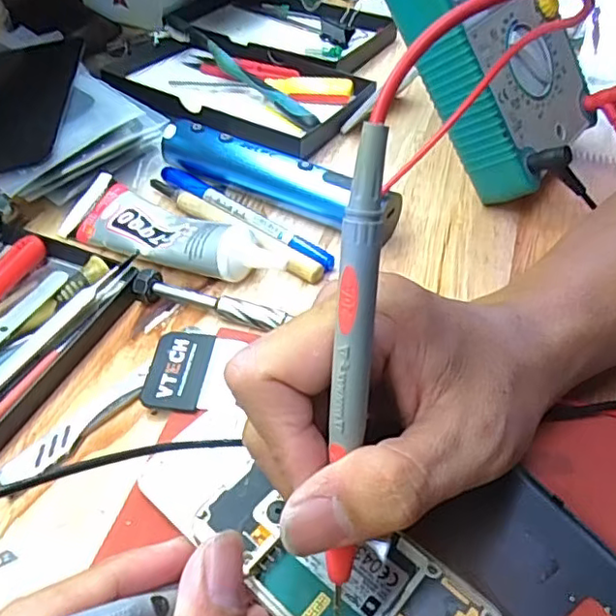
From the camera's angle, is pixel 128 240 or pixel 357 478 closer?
pixel 357 478

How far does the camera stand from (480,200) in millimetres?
353

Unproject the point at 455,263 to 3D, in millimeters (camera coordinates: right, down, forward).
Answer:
(79, -24, 322)

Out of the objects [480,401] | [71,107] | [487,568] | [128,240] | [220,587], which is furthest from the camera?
[71,107]

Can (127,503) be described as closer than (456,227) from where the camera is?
Yes

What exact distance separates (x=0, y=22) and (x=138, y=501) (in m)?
0.432

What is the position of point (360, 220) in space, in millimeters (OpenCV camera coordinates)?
(13, -21, 146)

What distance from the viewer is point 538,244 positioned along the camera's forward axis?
0.333 metres

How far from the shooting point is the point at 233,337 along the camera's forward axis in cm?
27.9

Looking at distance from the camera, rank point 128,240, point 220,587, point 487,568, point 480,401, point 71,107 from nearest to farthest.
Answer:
point 220,587 → point 480,401 → point 487,568 → point 128,240 → point 71,107

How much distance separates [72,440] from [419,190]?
24.1cm

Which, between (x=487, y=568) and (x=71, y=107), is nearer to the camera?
(x=487, y=568)

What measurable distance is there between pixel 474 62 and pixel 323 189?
0.325 ft

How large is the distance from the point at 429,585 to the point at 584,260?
141 millimetres

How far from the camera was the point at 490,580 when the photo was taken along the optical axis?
0.677 ft

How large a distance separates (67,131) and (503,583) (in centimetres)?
31.5

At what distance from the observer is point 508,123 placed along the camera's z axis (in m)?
0.322

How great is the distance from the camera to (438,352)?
17.2 cm

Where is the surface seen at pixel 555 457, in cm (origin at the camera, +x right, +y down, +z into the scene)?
(9.7, 5.9, 23.7)

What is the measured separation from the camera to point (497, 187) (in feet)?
1.110

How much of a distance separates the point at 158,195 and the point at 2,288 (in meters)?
0.106

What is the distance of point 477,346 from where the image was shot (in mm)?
181

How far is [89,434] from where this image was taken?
25.5 centimetres
